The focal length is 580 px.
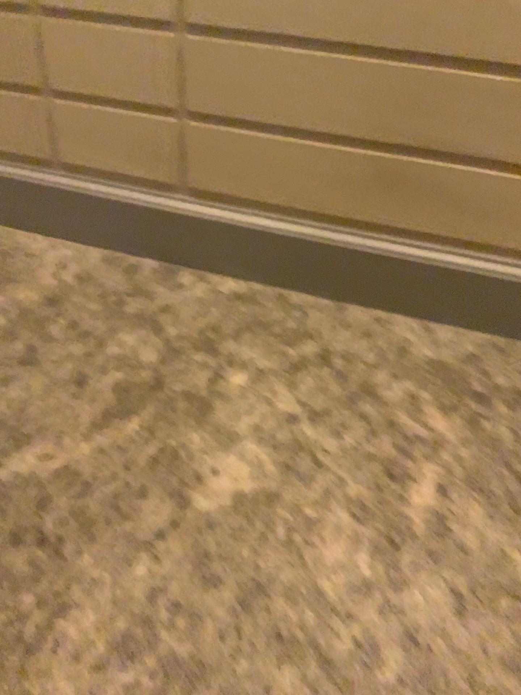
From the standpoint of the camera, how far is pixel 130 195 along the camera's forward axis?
2496mm

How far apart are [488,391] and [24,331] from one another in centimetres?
167

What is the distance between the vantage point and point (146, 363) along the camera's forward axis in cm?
201

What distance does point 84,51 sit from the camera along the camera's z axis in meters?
2.23

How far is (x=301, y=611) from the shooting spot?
4.39 ft

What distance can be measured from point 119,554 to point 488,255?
166 cm

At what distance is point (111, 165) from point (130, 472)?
143cm

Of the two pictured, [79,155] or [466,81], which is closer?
[466,81]

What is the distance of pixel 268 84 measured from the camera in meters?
2.10

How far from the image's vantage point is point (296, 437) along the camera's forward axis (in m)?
1.79

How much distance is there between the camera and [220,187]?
94.1 inches

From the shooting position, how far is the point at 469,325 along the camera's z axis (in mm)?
2318

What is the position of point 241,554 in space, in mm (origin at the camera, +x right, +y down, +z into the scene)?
(-45, 533, 1448)

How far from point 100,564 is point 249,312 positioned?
1179mm

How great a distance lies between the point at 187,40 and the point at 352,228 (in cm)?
92

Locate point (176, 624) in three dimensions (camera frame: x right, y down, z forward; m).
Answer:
(-0.18, 0.63, 1.29)

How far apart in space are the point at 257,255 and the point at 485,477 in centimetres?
125

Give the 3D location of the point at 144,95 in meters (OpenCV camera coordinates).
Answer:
(-0.45, -0.96, 2.27)

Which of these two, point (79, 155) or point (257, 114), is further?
point (79, 155)

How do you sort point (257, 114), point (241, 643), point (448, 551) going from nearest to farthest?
1. point (241, 643)
2. point (448, 551)
3. point (257, 114)

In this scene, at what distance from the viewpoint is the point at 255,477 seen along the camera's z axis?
165 cm

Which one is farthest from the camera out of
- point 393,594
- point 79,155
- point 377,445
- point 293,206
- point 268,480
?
point 79,155
